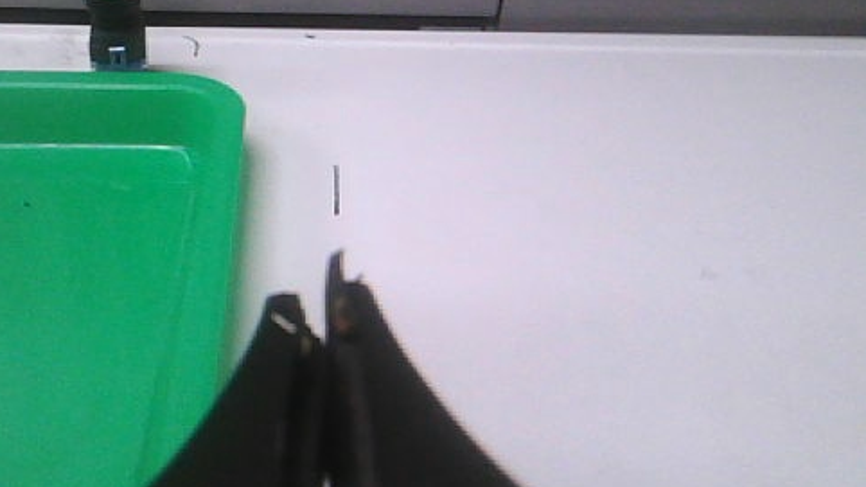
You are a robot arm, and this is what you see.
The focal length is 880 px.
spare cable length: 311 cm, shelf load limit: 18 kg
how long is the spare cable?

311 cm

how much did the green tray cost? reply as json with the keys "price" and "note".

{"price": null, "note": "can't tell the price from a photo"}

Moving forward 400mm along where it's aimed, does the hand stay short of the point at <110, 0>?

no

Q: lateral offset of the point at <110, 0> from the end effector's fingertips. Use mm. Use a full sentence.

The lateral shift required before the jaws line up with the point at <110, 0> is 103mm left.

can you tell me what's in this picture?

a dark gripper reaches over a white surface with a few dark marks on it, next to a green tray on the left.

